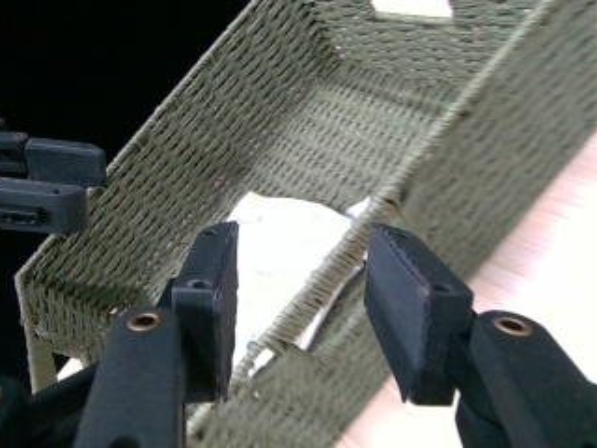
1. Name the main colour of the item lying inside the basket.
The item inside the basket is mostly white.
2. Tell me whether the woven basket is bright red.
No, it isn't
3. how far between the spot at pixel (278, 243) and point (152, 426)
11.1 in
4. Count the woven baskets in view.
One basket
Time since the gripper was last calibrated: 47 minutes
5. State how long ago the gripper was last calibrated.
47 minutes
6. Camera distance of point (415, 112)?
14.1 in
